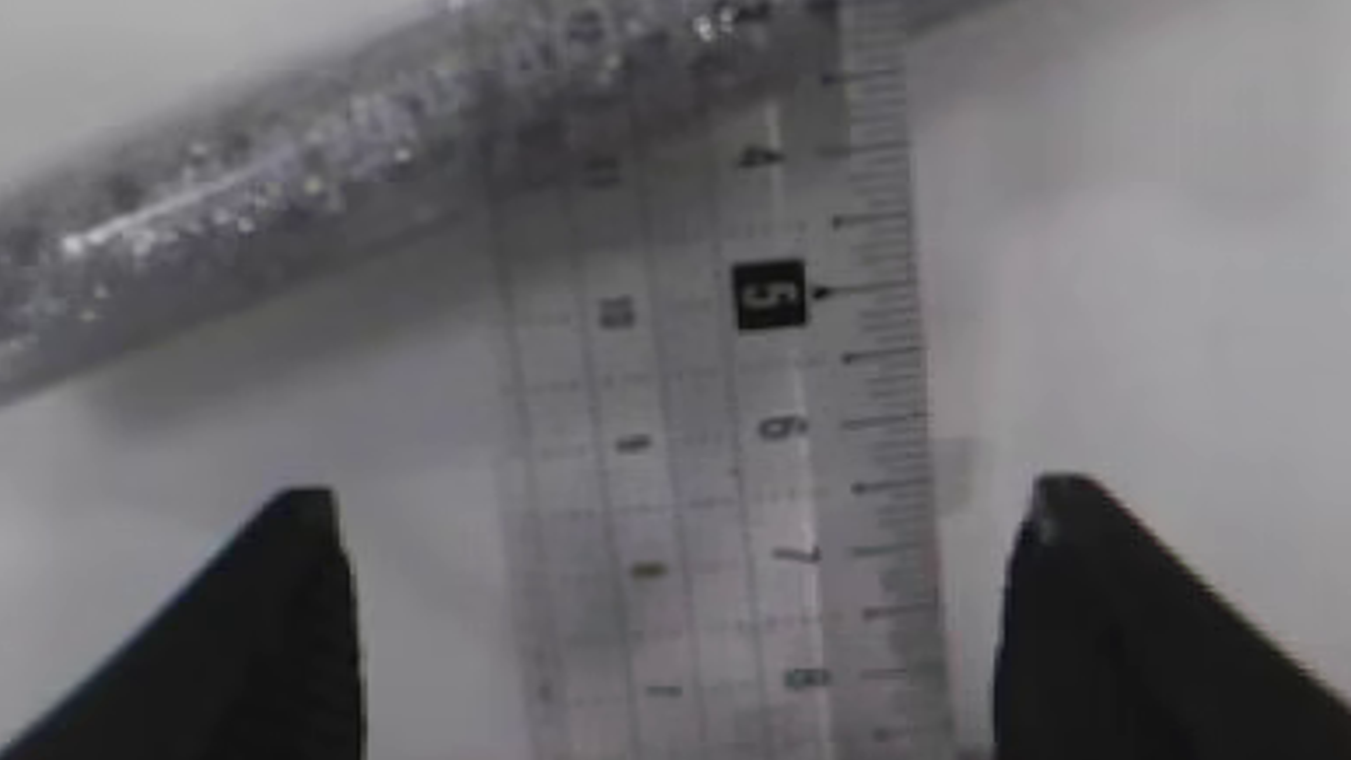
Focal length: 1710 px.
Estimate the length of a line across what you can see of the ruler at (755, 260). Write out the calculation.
Actual size ≈ 2.8 cm
Opposite edges: (501, 287), (916, 244)
Apparent size = sqrt((916 - 501)^2 + (287 - 244)^2) = 417 px
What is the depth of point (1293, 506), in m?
0.138
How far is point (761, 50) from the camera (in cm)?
11.0
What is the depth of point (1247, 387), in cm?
13.5
